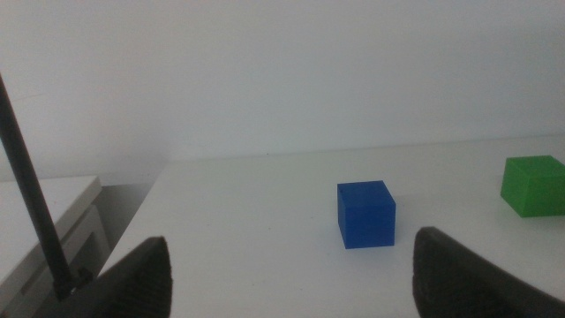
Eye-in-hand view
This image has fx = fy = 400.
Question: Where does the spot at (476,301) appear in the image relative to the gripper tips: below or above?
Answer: below

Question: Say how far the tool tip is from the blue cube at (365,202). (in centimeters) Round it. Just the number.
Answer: 30

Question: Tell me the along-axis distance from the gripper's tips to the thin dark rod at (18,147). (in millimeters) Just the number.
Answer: 288

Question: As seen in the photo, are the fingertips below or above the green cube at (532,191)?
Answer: below

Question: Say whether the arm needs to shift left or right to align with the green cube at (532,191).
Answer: right

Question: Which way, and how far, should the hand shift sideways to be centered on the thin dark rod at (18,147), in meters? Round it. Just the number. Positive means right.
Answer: -0.27

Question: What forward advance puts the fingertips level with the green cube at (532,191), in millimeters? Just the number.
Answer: 295

